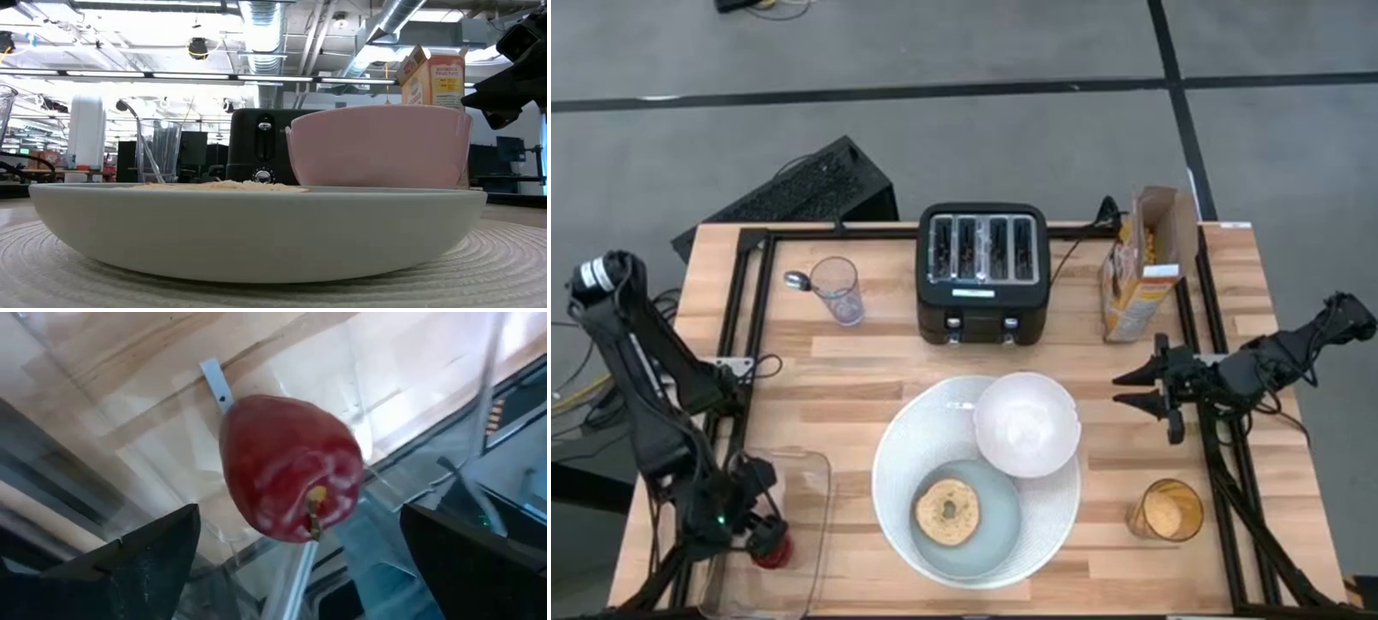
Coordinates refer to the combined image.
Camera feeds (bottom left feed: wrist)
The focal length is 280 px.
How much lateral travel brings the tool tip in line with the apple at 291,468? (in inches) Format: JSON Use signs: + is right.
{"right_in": -0.2}
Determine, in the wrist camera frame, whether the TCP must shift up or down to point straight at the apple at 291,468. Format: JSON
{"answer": "up"}
